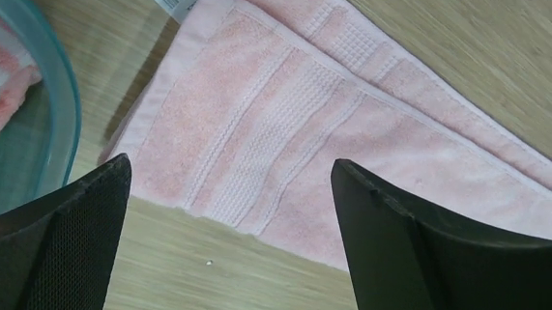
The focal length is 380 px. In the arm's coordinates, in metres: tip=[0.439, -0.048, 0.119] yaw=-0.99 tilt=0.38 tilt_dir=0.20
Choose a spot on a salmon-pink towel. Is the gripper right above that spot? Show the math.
Salmon-pink towel: at (277, 83)
Going straight down, the gripper lands at: (212, 68)
Error right in the image: about 0.044 m
Error up in the image: about -0.017 m
Image right, in the arm's axes = (cos(yaw), sin(yaw)) = (cos(-0.99), sin(-0.99)) = (0.549, -0.836)
Image up, in the arm's axes = (-sin(yaw), cos(yaw)) = (0.836, 0.549)
Move = error right * image right + error up * image up = 0.044 * (0.549, -0.836) + (-0.017) * (0.836, 0.549) = (0.010, -0.046) m
New position = tip + move = (0.439, -0.048) + (0.010, -0.046) = (0.449, -0.094) m
Length of the move = sqrt(0.010^2 + (-0.046)^2) = 0.047 m
Lined up (within 0.02 m)? 0.047 >= 0.02, so no
